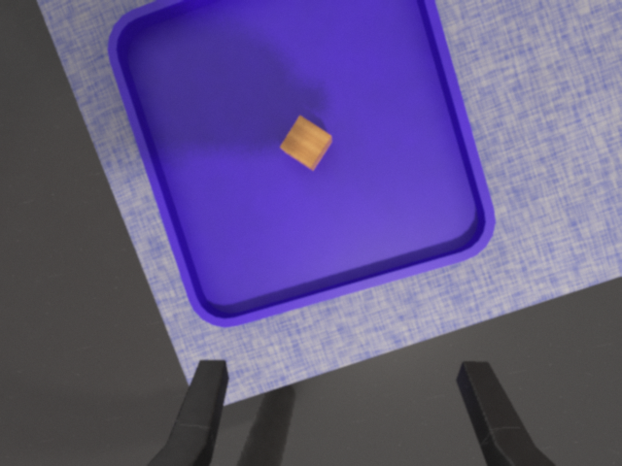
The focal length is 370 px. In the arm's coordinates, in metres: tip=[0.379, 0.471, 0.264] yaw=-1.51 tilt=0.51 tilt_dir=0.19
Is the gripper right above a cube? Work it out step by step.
Cube: pixel (306, 143)
Spot straight below the gripper: (340, 262)
Error right in the picture ≈ -0.027 m
Error up in the picture ≈ 0.099 m
Picture right, in the arm's axes = (cos(yaw), sin(yaw)) = (cos(-1.51), sin(-1.51)) = (0.061, -0.998)
Picture up, in the arm's axes = (-sin(yaw), cos(yaw)) = (0.998, 0.061)
Move = error right * picture right + error up * picture up = -0.027 * (0.061, -0.998) + 0.099 * (0.998, 0.061) = (0.097, 0.033) m
Goal = tip + move = (0.379, 0.471) + (0.097, 0.033) = (0.476, 0.504) m
Distance to move = sqrt(0.097^2 + 0.033^2) = 0.102 m
Lined up (within 0.02 m)? 0.102 >= 0.02, so no
